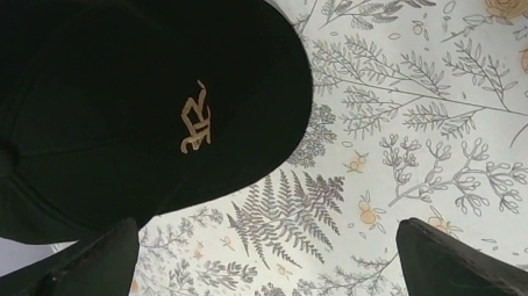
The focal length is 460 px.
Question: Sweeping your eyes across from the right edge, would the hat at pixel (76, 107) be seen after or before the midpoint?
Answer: After

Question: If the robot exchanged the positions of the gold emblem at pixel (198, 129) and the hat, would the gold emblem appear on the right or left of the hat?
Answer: Left

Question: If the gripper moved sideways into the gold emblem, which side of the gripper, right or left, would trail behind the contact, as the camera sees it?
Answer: Right

